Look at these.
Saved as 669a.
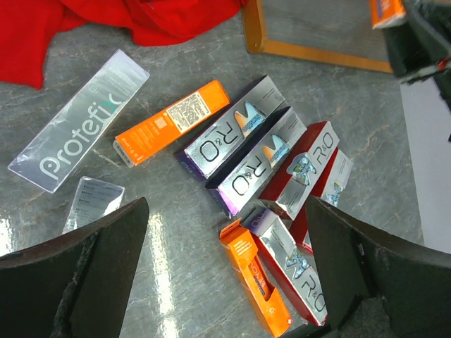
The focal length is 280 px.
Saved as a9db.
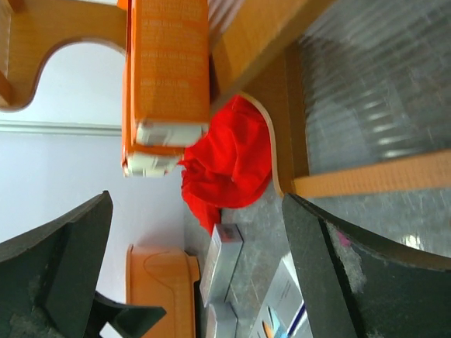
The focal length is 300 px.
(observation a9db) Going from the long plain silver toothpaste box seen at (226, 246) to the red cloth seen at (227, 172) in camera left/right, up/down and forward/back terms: 0.2cm right, 11.6cm up and 0.6cm back.
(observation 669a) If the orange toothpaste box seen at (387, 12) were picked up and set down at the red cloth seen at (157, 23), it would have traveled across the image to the left.
